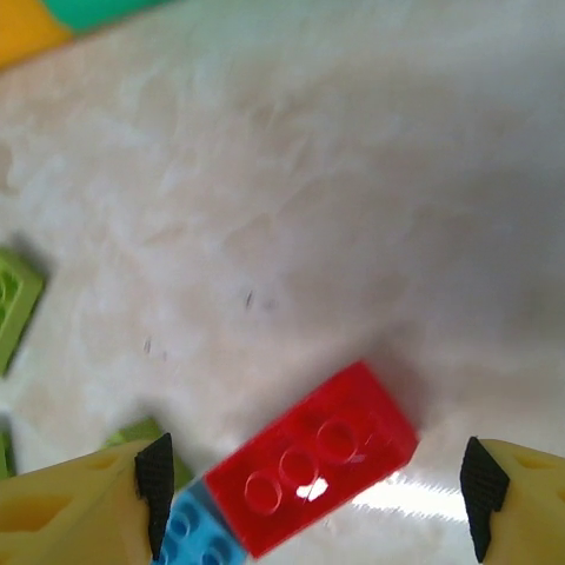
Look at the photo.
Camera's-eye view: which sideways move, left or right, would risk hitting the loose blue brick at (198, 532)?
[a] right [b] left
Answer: b
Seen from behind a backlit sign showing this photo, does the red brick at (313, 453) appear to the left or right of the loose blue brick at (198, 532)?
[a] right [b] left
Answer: b
